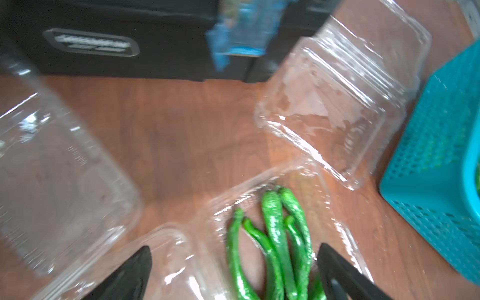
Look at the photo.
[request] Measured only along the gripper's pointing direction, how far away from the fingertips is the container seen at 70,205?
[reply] 5.8 cm.
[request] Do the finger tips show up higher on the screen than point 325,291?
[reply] Yes.
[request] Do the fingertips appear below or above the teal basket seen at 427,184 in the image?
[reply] Below.
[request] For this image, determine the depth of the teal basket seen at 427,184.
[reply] 18.1 cm.
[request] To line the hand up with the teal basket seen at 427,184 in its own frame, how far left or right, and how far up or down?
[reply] 20.5 cm to the right, then 2.3 cm down.
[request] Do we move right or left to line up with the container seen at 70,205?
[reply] Left.
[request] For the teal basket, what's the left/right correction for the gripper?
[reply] 20.5 cm to the right.
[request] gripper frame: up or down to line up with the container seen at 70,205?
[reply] Down.
